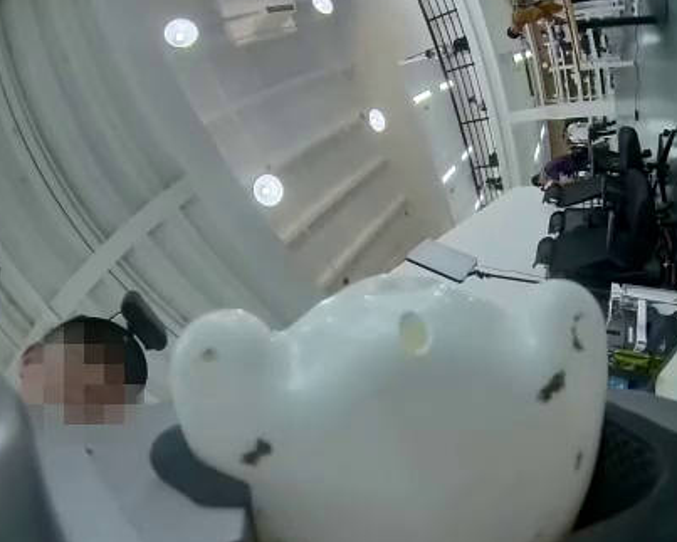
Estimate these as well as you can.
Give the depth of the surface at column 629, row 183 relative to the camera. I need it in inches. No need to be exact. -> Maybe 36 in.
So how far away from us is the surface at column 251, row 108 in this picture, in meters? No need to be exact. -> Depth: 4.21 m.
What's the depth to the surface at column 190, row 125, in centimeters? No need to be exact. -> 128 cm.
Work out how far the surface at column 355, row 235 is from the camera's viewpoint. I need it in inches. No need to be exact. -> 243 in or so.
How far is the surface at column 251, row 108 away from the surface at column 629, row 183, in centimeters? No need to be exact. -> About 537 cm apart.
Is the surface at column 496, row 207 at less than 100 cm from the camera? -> No.
